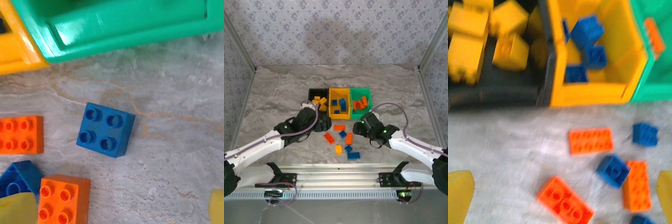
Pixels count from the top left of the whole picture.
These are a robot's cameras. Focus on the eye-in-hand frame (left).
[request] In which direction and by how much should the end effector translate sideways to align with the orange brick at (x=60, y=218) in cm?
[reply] 4.3 to the left
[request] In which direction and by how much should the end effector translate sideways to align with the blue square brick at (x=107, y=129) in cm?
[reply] 1.0 to the left
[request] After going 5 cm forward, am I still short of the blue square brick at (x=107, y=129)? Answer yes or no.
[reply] Yes
